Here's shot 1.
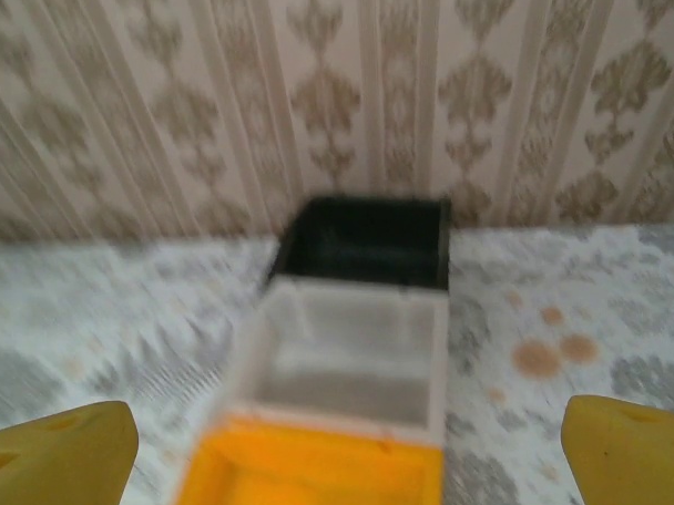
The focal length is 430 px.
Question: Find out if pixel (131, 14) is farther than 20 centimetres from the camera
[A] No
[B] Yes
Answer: B

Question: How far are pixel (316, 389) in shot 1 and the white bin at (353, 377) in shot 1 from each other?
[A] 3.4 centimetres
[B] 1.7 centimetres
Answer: A

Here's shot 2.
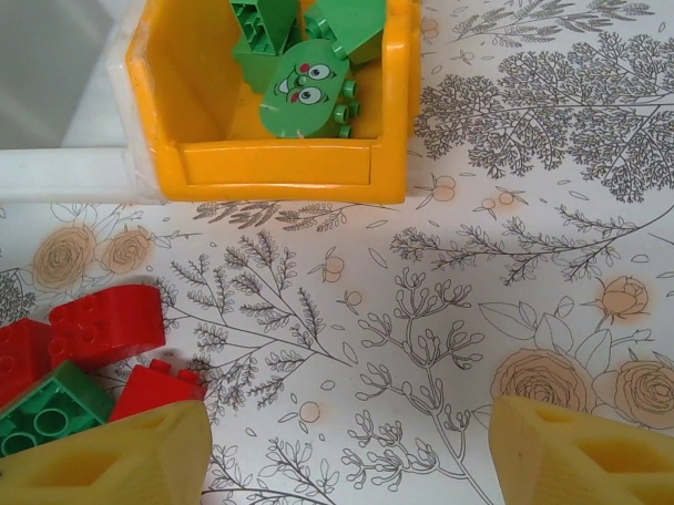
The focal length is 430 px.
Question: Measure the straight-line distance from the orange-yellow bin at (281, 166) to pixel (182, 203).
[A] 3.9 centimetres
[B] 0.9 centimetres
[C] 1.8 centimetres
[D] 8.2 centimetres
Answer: D

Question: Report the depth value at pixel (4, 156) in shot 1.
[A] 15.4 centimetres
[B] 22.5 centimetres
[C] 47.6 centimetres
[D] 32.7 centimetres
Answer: C

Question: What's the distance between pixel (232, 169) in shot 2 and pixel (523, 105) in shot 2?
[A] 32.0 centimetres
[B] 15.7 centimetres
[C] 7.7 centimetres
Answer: B

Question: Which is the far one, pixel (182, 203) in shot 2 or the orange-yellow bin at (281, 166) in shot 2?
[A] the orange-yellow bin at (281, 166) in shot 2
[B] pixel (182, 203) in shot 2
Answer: B

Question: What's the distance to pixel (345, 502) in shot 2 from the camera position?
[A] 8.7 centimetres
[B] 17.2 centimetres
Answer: B

